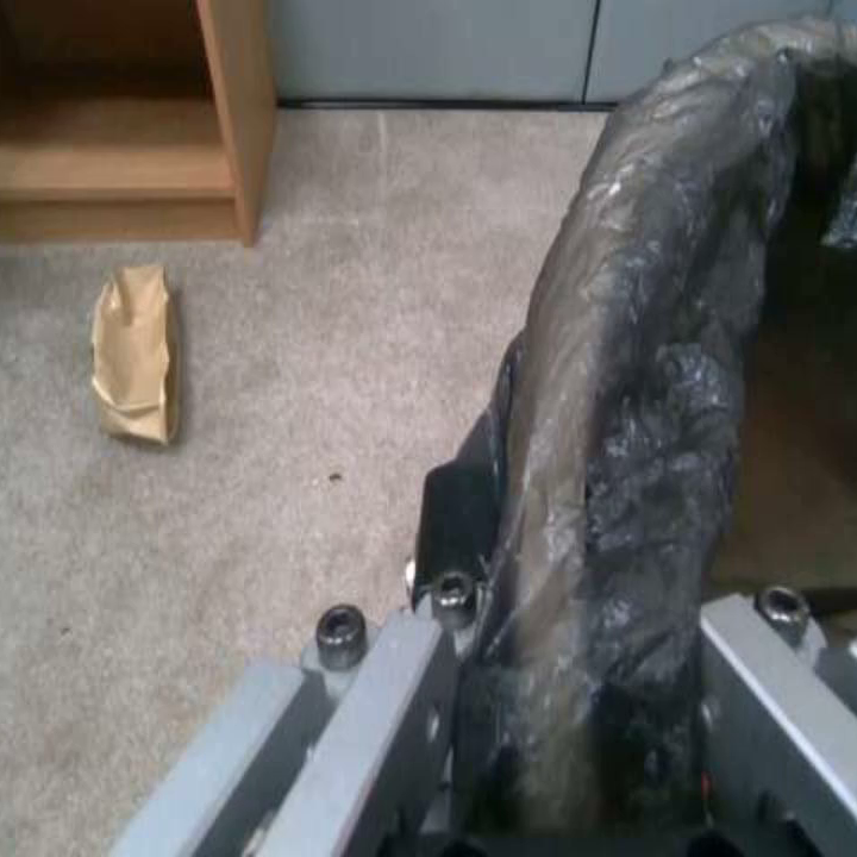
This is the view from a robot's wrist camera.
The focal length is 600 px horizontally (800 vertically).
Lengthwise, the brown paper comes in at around 0.193 m.
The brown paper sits 0.689 m from the camera.
